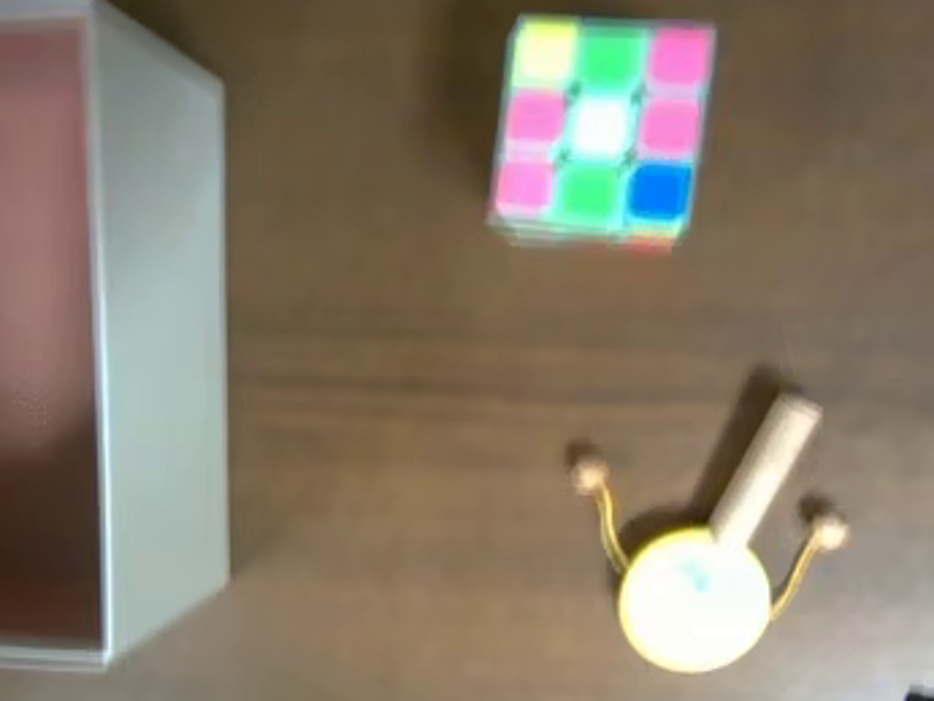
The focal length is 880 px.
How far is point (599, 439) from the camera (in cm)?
32.0
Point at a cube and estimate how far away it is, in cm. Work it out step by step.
Pixel: (599, 147)
Opposite edges: (590, 238), (613, 20)
Size in pixels = sqrt((613 - 590)^2 + (238 - 20)^2) = 219 px
Physical size ≈ 6.2 cm
Depth = focal length * physical size / size in pixels = 880 * 6.2 / 219 = 24.9 cm
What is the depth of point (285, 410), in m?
0.34
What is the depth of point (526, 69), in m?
0.26
